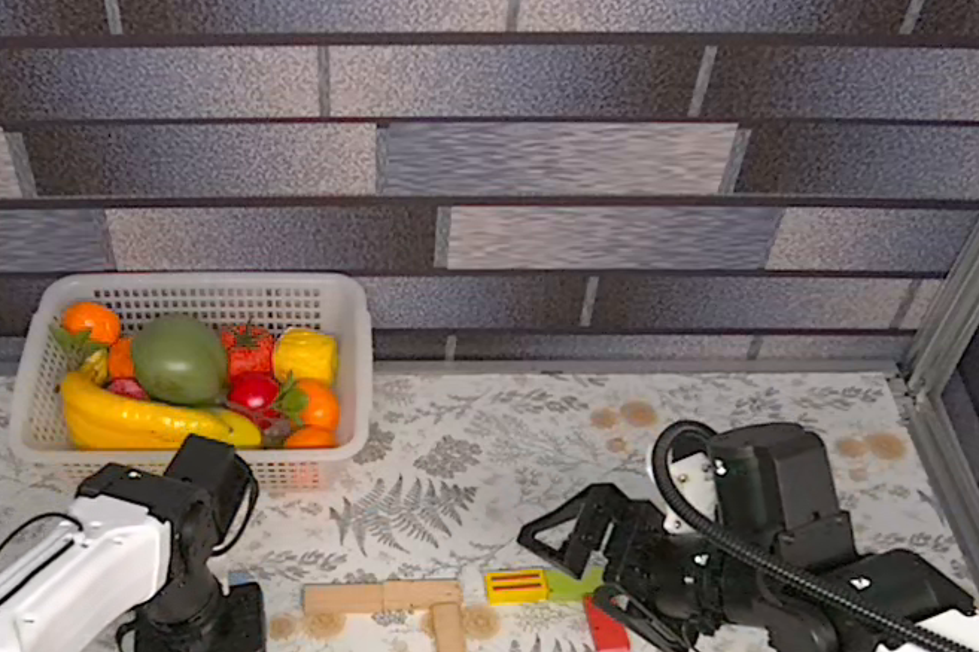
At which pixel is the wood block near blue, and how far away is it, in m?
(449, 622), 1.017 m
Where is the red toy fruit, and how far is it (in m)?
(255, 353), 1.165 m
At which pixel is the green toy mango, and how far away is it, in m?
(181, 360), 1.103 m
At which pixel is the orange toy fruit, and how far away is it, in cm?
(97, 319), 114.9 cm
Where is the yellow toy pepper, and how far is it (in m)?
(312, 355), 1.160 m
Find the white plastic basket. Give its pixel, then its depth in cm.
(338, 302), 117.1 cm
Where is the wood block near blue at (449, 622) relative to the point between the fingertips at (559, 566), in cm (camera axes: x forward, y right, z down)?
19.9, -6.6, 7.2
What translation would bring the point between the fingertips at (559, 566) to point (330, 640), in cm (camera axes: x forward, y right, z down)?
19.8, -17.9, 8.8
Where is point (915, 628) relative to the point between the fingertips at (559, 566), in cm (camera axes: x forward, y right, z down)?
-26.3, 13.4, 0.8
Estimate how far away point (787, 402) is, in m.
1.21
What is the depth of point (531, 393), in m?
1.21
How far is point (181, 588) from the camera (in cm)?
75.3
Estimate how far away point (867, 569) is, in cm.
59.7
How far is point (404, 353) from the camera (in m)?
1.27
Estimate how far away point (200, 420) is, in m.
1.05
